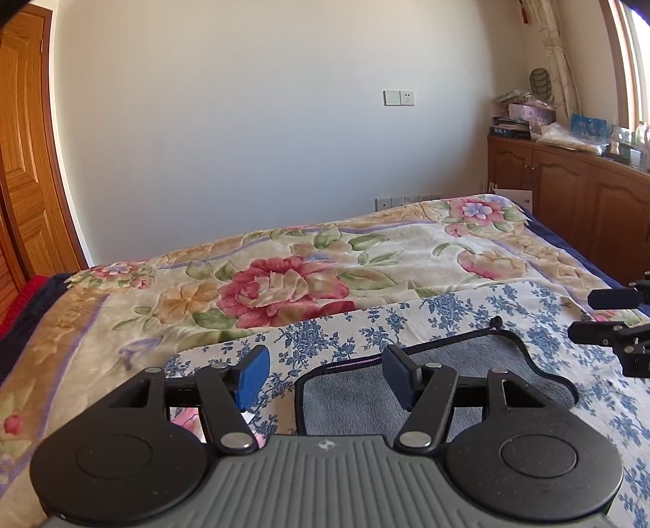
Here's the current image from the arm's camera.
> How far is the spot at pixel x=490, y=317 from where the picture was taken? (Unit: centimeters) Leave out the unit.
42.2
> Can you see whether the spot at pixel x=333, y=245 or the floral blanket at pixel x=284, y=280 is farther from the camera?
spot at pixel x=333, y=245
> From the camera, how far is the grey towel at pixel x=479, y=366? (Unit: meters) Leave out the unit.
0.328
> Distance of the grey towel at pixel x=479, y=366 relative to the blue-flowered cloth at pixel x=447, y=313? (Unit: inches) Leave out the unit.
5.1
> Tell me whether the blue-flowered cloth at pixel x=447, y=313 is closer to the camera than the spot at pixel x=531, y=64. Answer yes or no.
yes
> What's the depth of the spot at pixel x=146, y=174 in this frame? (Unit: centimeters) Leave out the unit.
130.6
